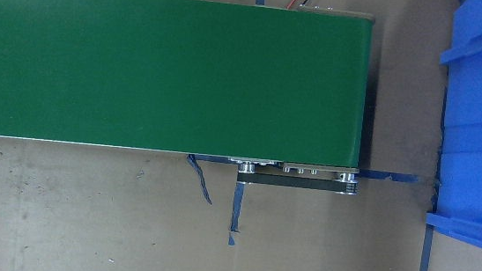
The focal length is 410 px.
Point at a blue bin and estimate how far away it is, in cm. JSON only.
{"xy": [468, 216], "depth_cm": 42.9}
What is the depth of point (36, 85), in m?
0.401
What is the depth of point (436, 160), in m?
0.494
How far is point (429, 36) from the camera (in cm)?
48.4
